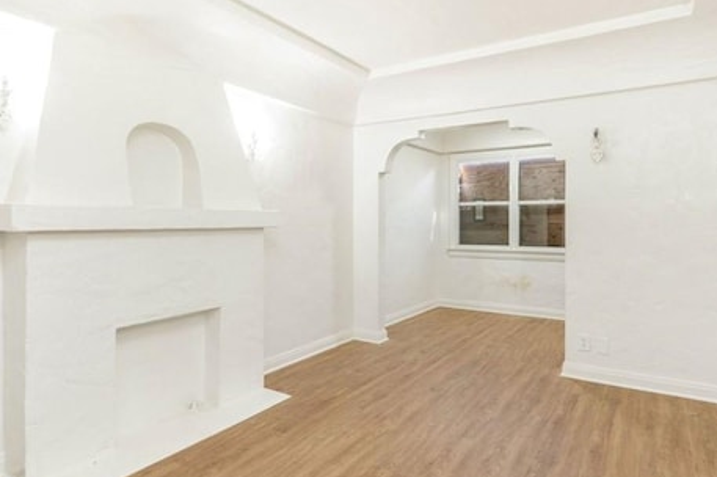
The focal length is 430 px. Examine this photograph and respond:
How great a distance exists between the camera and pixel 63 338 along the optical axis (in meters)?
2.31

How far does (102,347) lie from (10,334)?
0.42 meters

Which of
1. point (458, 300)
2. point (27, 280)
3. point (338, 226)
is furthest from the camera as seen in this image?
point (458, 300)

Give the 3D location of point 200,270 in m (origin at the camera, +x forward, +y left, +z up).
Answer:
(2.96, 1.06, -0.21)

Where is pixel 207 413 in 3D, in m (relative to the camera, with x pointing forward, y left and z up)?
(2.98, 1.01, -1.18)

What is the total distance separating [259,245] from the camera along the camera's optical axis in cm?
337

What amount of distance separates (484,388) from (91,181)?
3.02 m

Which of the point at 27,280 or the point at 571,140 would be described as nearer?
the point at 27,280

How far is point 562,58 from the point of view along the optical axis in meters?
3.33

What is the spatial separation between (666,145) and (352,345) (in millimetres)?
3305

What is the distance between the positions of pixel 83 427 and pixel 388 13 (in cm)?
308

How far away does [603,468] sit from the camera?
2251 millimetres

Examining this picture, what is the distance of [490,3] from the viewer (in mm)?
2729

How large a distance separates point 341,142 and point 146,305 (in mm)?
2660

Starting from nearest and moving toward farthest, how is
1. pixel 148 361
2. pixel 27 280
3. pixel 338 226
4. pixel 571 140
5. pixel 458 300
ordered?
1. pixel 27 280
2. pixel 148 361
3. pixel 571 140
4. pixel 338 226
5. pixel 458 300

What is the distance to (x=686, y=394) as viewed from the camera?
3094 millimetres

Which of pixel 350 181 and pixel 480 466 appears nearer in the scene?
pixel 480 466

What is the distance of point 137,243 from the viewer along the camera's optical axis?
2.61 meters

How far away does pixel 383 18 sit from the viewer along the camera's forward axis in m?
2.97

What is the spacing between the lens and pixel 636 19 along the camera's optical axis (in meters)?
2.85

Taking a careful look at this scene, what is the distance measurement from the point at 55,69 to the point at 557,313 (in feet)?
18.5

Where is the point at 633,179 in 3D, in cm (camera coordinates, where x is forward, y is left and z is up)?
(327, -215, 46)

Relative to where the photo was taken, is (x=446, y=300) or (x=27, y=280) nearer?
(x=27, y=280)
